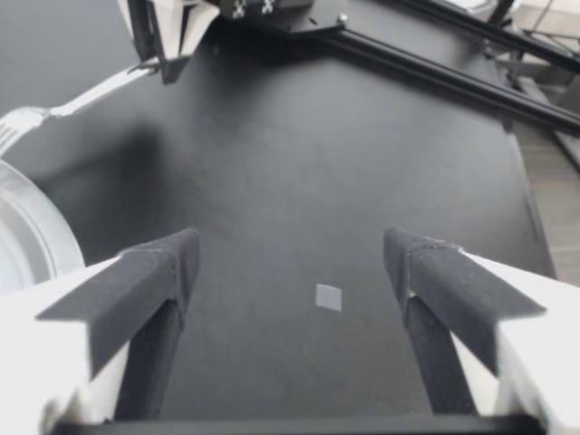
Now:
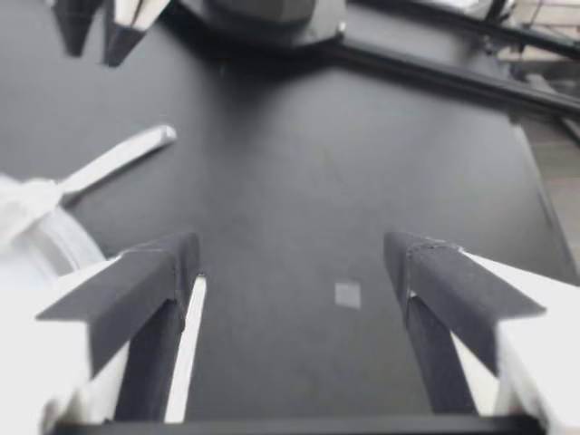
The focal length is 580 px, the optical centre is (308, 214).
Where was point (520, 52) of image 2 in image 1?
[519, 59]
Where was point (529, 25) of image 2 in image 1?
[531, 33]
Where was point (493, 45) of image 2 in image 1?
[493, 50]
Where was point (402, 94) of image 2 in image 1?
[398, 93]
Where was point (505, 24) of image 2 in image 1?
[507, 29]
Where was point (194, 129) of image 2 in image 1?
[182, 112]
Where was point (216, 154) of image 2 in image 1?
[203, 141]
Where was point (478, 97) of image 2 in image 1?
[474, 102]
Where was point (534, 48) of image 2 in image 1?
[532, 56]
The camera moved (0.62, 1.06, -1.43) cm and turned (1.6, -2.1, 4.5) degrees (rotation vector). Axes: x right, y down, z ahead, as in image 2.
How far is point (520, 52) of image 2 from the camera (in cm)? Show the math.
In image 1: (519, 59)
Lens distortion: small
With the camera's turn undone = (519, 59) rotated by (-1.6, 2.1, -4.5) degrees = (529, 57)
Parallax in x = 529 - 520 = 9 px, too small to triangulate
Estimated depth ~ 80.4 cm
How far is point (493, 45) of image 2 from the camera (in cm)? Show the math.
In image 1: (493, 50)
Lens distortion: small
With the camera's turn undone = (493, 50) rotated by (-1.6, 2.1, -4.5) degrees = (502, 51)
Parallax in x = 502 - 493 = 9 px, too small to triangulate
Estimated depth ~ 78.6 cm
